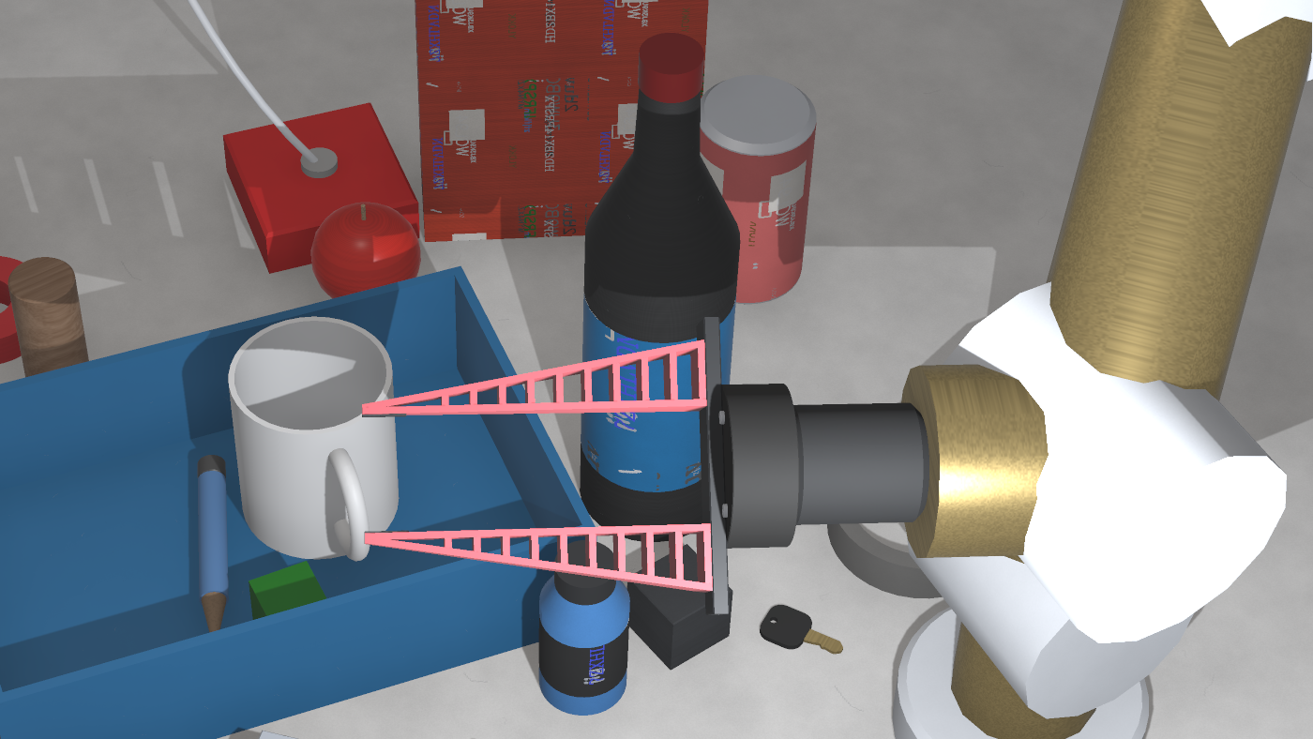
### The cylinder at pixel x=47, y=315 to the block at pixel x=675, y=615, how far? I need it in metres.
Measured point to point, the cylinder at pixel x=47, y=315 and the block at pixel x=675, y=615 are 0.37 m apart.

### Camera distance of point x=671, y=534? I need it in metres.
Point x=671, y=534 appears at a camera distance of 1.01 m.

### What depth would a depth sensor at the camera report for point x=1244, y=551? I need it in metres.
The distance from the camera to point x=1244, y=551 is 1.03 m.

### is the camera less than 3 m away from the cylinder at pixel x=47, y=315
Reply YES or NO.
YES.

### Estimate, in the real 3D scene, the distance from the key at pixel x=794, y=630 to point x=733, y=169. I need it in metres.
The Euclidean distance from the key at pixel x=794, y=630 to point x=733, y=169 measures 0.26 m.

